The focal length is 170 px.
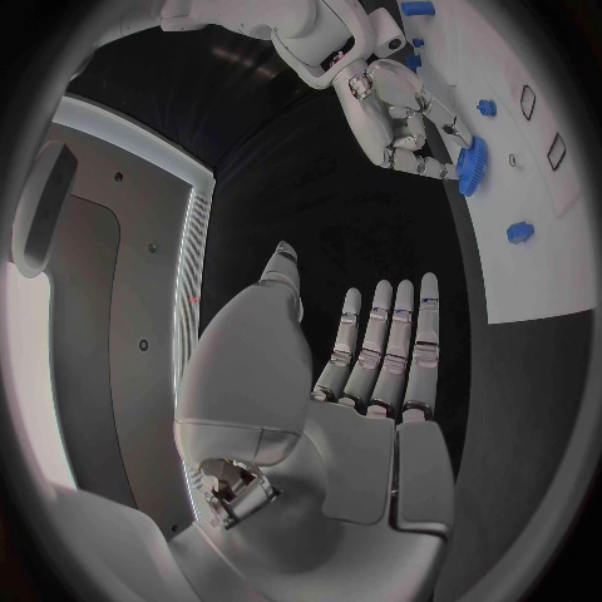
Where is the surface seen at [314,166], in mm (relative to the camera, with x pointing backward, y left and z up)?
(-749, -49, 543)

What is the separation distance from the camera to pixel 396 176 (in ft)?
1.712

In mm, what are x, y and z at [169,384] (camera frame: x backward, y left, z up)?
(-999, 1028, -507)

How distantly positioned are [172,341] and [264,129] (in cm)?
151.4

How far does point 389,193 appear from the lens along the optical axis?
1.760 ft

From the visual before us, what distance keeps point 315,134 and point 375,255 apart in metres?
0.679

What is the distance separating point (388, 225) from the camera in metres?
0.533

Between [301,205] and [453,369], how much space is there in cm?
80.2

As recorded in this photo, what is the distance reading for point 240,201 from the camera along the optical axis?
1.083m

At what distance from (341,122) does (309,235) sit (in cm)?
54.9

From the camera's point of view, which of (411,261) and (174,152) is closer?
(411,261)

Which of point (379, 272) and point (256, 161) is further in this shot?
point (256, 161)

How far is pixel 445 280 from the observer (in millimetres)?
411

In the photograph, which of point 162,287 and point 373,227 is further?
point 162,287

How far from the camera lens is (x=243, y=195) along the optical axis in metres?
1.064

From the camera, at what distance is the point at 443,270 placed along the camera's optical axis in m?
0.418

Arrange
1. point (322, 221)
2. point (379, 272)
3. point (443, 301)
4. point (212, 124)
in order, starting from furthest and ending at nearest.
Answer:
point (212, 124) > point (322, 221) > point (379, 272) > point (443, 301)

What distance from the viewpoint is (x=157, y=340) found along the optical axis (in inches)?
38.19

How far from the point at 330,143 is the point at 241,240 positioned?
27.00 inches

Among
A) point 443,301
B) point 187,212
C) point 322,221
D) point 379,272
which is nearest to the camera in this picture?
point 443,301

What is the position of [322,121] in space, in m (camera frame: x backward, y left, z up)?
(-0.757, -0.105, 0.825)

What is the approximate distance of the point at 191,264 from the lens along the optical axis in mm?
1216

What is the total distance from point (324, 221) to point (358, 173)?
0.731 ft
